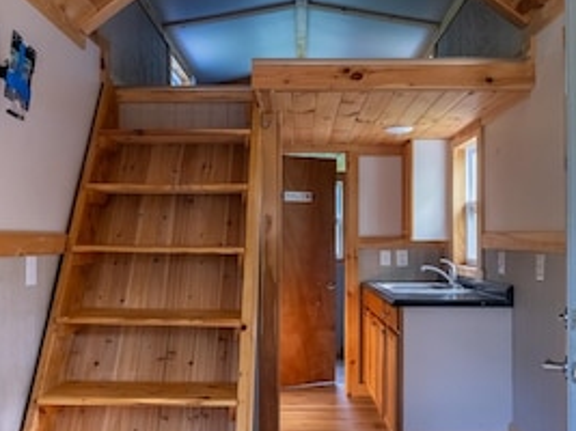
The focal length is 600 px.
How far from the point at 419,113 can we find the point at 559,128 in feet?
4.00

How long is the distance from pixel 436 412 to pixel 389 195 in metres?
2.31

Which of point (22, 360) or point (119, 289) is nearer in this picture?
point (22, 360)

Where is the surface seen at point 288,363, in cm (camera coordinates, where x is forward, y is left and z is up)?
(533, -3, -133)

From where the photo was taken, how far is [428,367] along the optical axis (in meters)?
3.31

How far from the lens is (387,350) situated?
12.9 ft

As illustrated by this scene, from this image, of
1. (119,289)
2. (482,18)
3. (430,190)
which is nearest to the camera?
(119,289)

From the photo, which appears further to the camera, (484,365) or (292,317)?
(292,317)

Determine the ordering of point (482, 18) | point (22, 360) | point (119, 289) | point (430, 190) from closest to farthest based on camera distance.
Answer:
point (22, 360) → point (119, 289) → point (482, 18) → point (430, 190)

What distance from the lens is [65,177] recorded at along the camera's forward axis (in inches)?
119

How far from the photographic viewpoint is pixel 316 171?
550 cm

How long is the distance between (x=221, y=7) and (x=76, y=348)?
3.20m

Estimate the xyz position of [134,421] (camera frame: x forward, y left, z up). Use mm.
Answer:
(2824, 687, -955)

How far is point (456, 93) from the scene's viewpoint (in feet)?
10.4

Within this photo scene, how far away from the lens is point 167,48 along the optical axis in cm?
543

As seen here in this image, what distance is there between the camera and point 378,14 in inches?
199

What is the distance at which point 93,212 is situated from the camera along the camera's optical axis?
3.23 m

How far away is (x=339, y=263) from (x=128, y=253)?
374cm

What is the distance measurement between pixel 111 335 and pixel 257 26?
3.63 metres

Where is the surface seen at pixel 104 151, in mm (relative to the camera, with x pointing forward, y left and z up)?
(3399, 964, 336)

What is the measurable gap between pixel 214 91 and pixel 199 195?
68 cm

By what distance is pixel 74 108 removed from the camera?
3.14 meters
